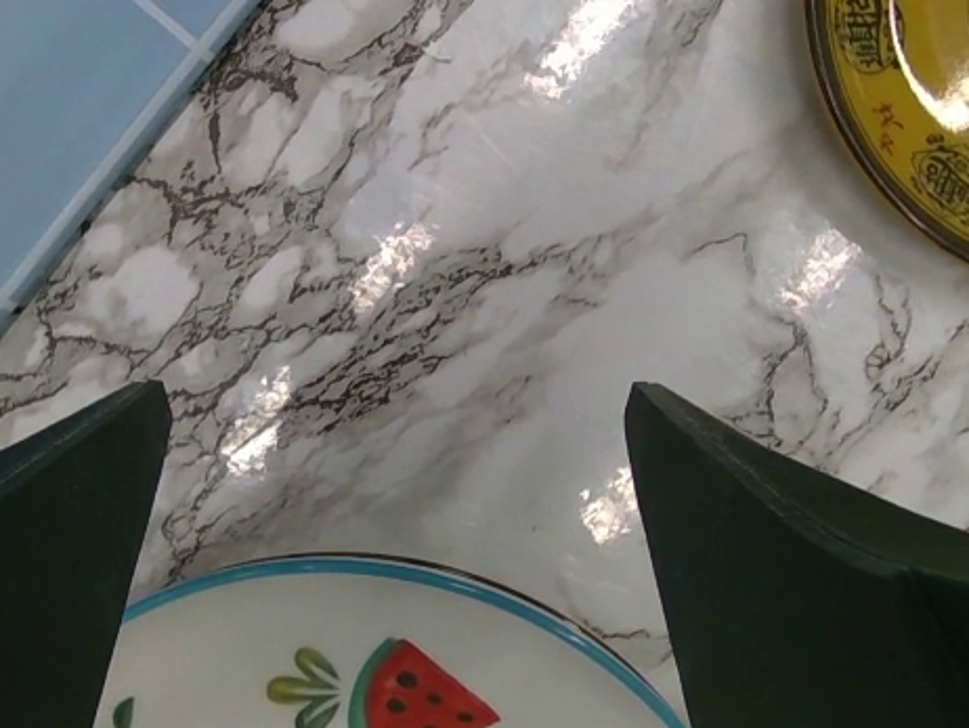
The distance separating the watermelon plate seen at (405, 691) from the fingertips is 93 millimetres.
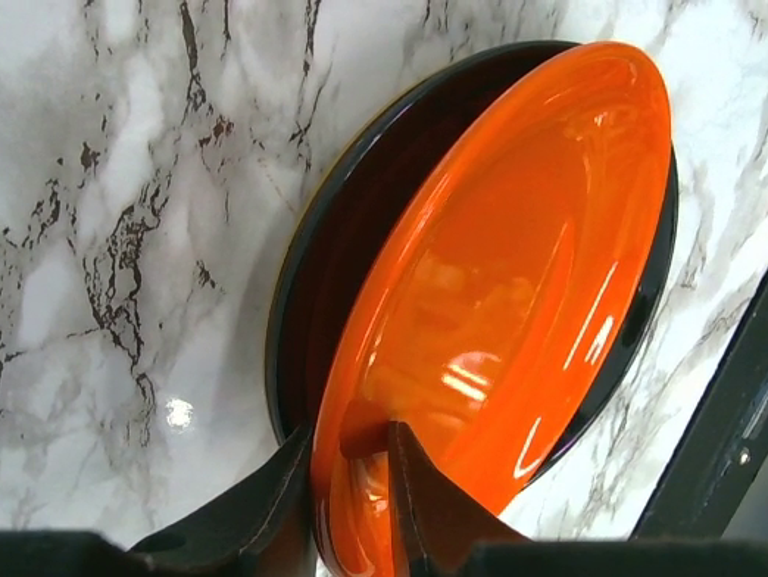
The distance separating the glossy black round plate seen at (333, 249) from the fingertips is 47 millimetres.
